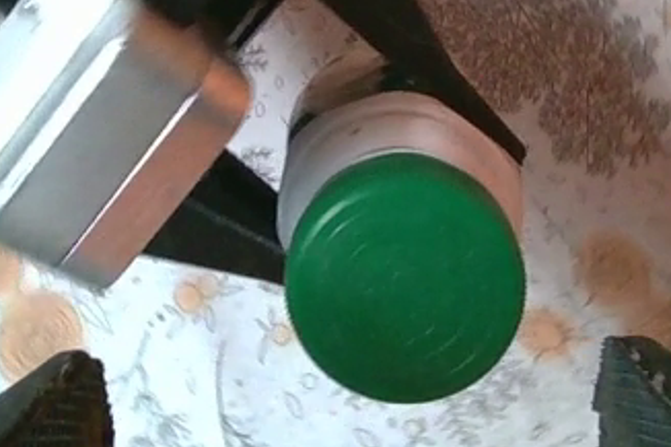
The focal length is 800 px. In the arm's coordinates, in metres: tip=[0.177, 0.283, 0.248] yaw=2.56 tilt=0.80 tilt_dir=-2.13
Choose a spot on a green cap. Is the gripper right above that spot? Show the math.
Green cap: at (406, 260)
Spot straight below the gripper: (361, 384)
Gap right in the picture ≈ 0.008 m
Gap up in the picture ≈ 0.019 m
Picture right, in the arm's axes = (cos(yaw), sin(yaw)) = (cos(2.56), sin(2.56)) = (-0.836, 0.549)
Picture up, in the arm's axes = (-sin(yaw), cos(yaw)) = (-0.549, -0.836)
Move = gap right * picture right + gap up * picture up = 0.008 * (-0.836, 0.549) + 0.019 * (-0.549, -0.836) = (-0.017, -0.011) m
Target = tip + move = (0.177, 0.283) + (-0.017, -0.011) = (0.160, 0.272) m
Distance to move = sqrt((-0.017)^2 + (-0.011)^2) = 0.02025 m
Lined up (within 0.02 m)? 0.02025 >= 0.02, so no
